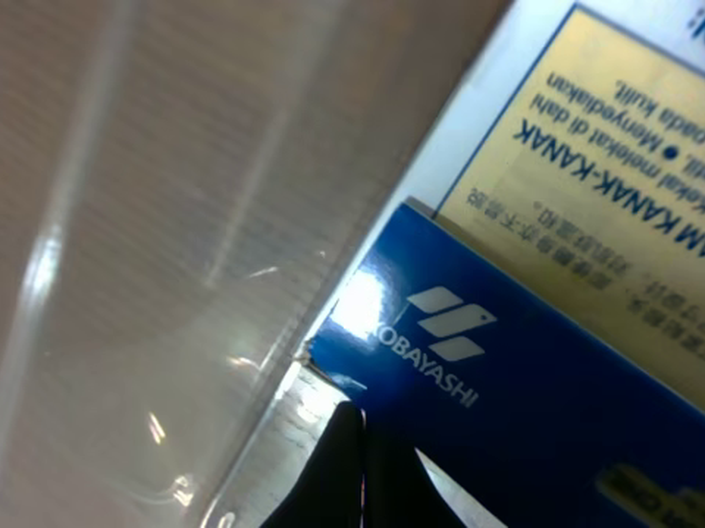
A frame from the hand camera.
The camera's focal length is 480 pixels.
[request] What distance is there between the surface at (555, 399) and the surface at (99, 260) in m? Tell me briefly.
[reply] I get 0.115 m.
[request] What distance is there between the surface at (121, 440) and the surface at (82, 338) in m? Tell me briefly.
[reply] I get 0.032 m.
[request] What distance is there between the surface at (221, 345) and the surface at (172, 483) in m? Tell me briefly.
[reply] I get 0.049 m.
